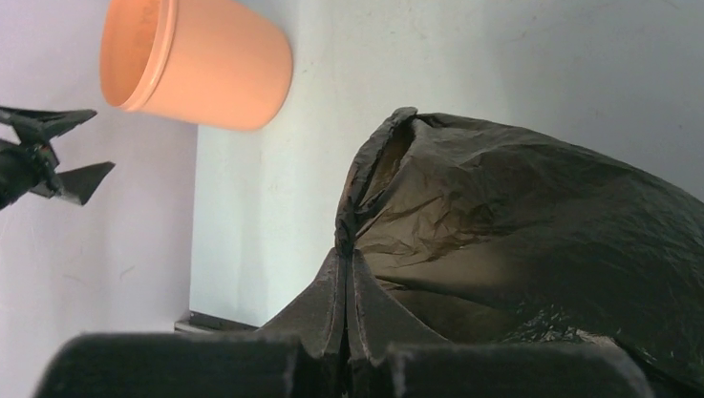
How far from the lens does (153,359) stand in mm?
31

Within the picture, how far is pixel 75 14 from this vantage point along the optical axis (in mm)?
831

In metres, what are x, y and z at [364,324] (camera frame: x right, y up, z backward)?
(0.002, -0.025, -0.079)

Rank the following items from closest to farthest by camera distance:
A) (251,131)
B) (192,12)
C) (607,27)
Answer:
(607,27) → (192,12) → (251,131)

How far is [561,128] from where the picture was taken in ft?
1.426

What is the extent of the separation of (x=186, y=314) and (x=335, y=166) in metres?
0.560

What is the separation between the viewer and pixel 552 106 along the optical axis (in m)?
0.443

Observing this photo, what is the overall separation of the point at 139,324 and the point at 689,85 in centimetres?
99.6

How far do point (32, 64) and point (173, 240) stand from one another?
17.24 inches

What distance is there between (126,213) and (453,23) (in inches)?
29.61

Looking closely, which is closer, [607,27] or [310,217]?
[607,27]

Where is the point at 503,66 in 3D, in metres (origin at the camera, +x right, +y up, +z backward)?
(0.177, 0.155, -0.484)

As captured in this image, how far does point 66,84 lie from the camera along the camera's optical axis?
80.9 cm

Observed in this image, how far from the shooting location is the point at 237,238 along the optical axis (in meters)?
0.810

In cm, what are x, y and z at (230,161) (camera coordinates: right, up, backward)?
(-25.0, 7.7, -85.1)

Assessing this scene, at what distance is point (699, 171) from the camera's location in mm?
357

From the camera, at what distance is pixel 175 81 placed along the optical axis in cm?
59.1

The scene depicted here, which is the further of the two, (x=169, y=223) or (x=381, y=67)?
(x=169, y=223)

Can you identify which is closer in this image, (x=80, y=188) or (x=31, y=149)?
(x=31, y=149)

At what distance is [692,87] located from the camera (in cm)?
36.6

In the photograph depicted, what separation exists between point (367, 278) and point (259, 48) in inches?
25.44

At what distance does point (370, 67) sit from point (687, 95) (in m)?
0.386

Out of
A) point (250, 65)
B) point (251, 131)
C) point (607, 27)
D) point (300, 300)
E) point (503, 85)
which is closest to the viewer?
point (300, 300)
